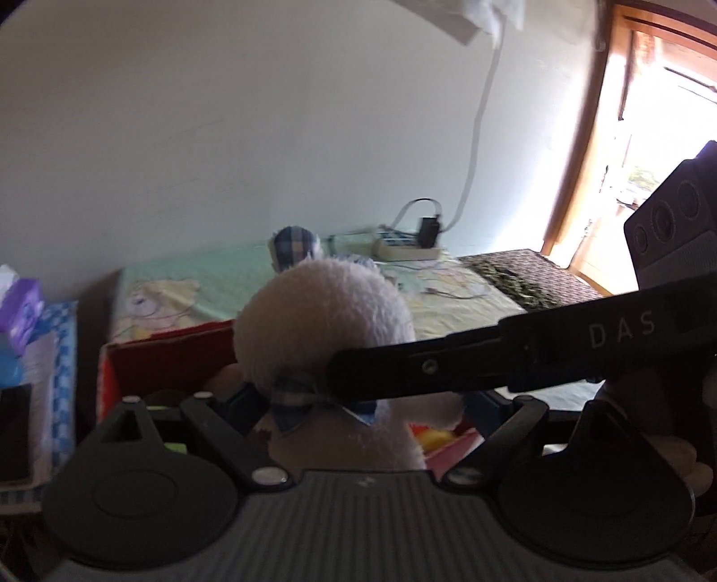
Find the depth of the green patterned cloth seen at 201,273. roughly 23.0 inches
I need to know if the spot at 632,160 is closer than 200 inches to the camera. Yes or no? yes
Checking: how far is the spot at 117,166 from my camera right now? roughly 17.6 inches
Range to the spot at 270,295? roughly 4.7 inches
Does the spot at 550,338 or the spot at 542,115 sit farther from the camera? the spot at 542,115
Depth of the spot at 268,105 from the viewer? roughly 21.9 inches
